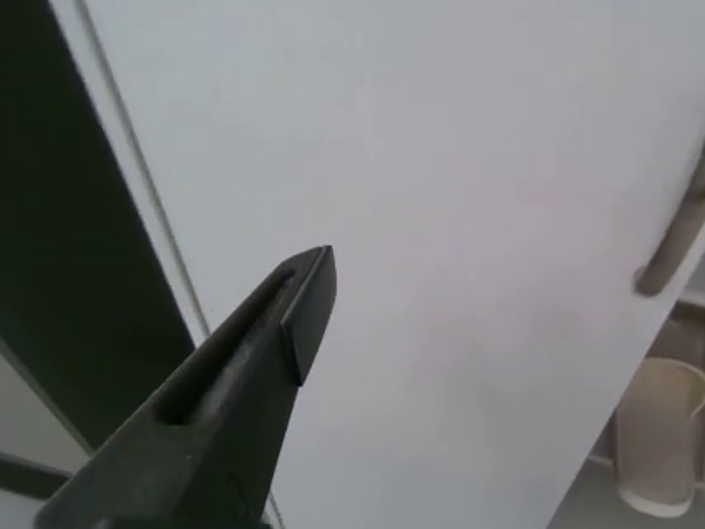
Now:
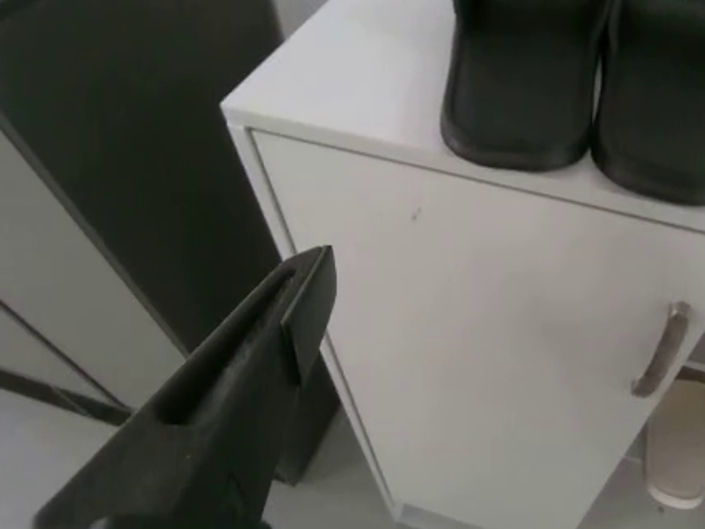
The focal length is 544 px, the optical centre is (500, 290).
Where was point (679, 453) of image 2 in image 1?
[657, 449]
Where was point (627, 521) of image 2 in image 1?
out of view
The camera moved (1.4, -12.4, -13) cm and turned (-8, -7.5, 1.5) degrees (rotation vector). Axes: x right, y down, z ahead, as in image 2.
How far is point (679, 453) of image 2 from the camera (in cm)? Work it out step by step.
In image 1: (657, 449)
Lens distortion: small
Corrected for the turn = (657, 449) rotated by (8, 7.5, -1.5) degrees = (735, 370)
Parallax in y = 370 − 453 = -83 px
Pixels from centre = 370 − 290 = 80 px
Depth = (focal length × move down − pixels from centre × move ahead) ÷ parallax = (544 × (-12.4) − 80 × (-13)) ÷ (-83) = (-6745.6 − (-1040)) ÷ (-83) = -5705.6 ÷ (-83) = 68.7 cm
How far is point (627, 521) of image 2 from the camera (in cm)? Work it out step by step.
In image 1: out of view, so can't triangulate
Depth by eye ≈ 86.5 cm
